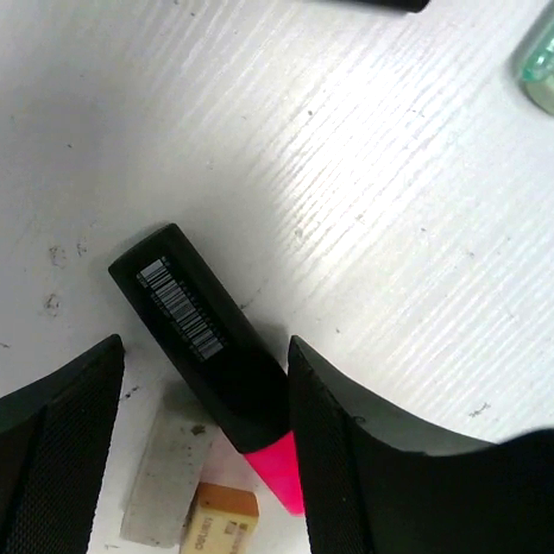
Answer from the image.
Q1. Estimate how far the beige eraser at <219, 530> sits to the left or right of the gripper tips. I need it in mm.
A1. right by 5mm

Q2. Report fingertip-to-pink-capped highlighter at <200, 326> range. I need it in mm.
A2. 14mm

